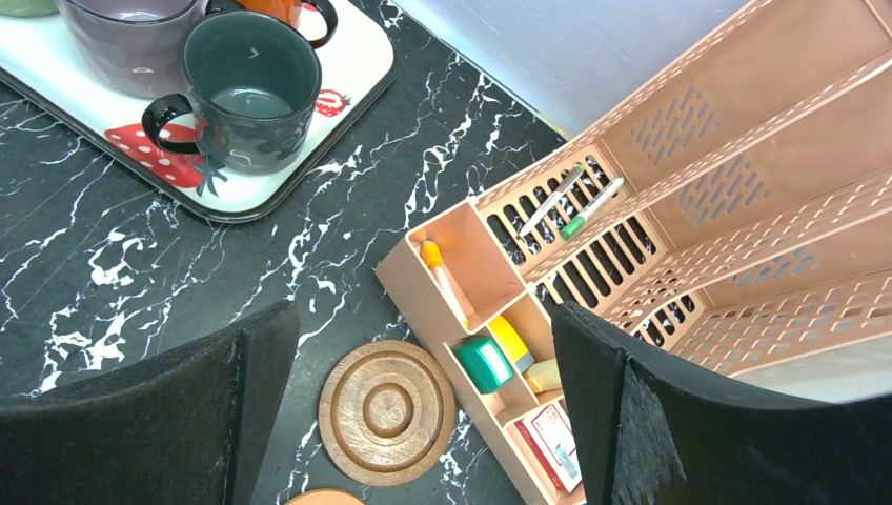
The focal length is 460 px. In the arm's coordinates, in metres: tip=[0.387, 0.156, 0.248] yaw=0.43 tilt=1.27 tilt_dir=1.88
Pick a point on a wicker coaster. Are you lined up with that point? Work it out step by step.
Wicker coaster: pixel (385, 402)
Spot straight below the gripper: (325, 381)
Offset right in the image ≈ 0.048 m
Offset up in the image ≈ -0.014 m
Image right, in the arm's axes = (cos(yaw), sin(yaw)) = (cos(0.43), sin(0.43)) = (0.909, 0.417)
Image up, in the arm's axes = (-sin(yaw), cos(yaw)) = (-0.417, 0.909)
Move = offset right × image right + offset up × image up = 0.048 × (0.909, 0.417) + (-0.014) × (-0.417, 0.909) = (0.049, 0.007) m
Target = tip + move = (0.387, 0.156) + (0.049, 0.007) = (0.436, 0.163) m
Length of the move = √(0.049² + 0.007²) = 0.049 m
Lined up (within 0.02 m)? 0.049 ≥ 0.02, so no
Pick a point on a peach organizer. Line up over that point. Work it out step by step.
Peach organizer: pixel (729, 260)
Spot straight below the gripper: (325, 381)
Offset right in the image ≈ 0.313 m
Offset up in the image ≈ 0.097 m
Image right, in the arm's axes = (cos(yaw), sin(yaw)) = (cos(0.43), sin(0.43)) = (0.909, 0.417)
Image up, in the arm's axes = (-sin(yaw), cos(yaw)) = (-0.417, 0.909)
Move = offset right × image right + offset up × image up = 0.313 × (0.909, 0.417) + 0.097 × (-0.417, 0.909) = (0.244, 0.219) m
Target = tip + move = (0.387, 0.156) + (0.244, 0.219) = (0.631, 0.375) m
Length of the move = √(0.244² + 0.219²) = 0.328 m
Already lined up (within 0.02 m)? 0.328 ≥ 0.02, so no
